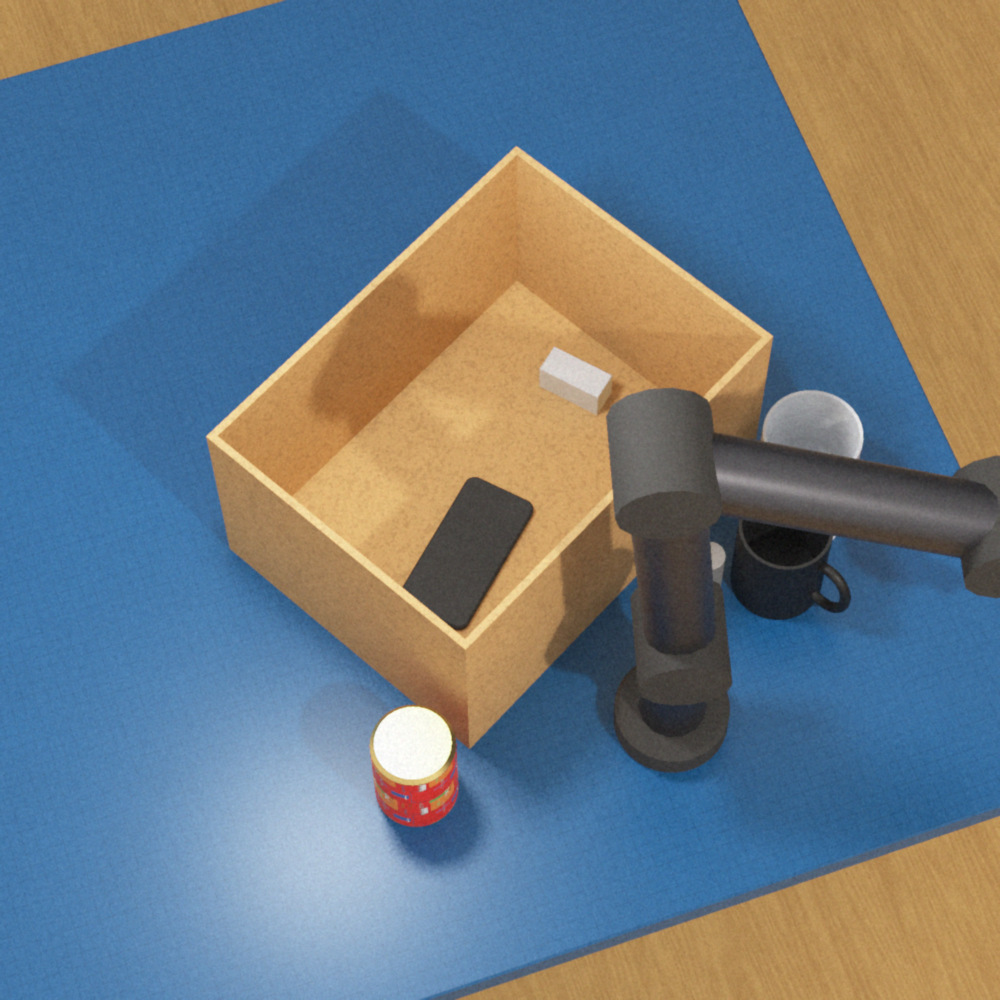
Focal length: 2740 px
Depth-wise, of pixel (684, 439) and pixel (626, 184), the nearer is pixel (684, 439).
The depth of the block at (575, 380) is two hundred fifty-eight centimetres.
The mug at (783, 571) appears at a camera distance of two hundred forty-two centimetres.
The phone at (468, 551) is at a depth of two hundred fifty-three centimetres.
From the look of it, the can at (414, 765) is two hundred thirty-three centimetres from the camera.
The estimated depth of pixel (694, 389) from the camera is two hundred fifty-seven centimetres.
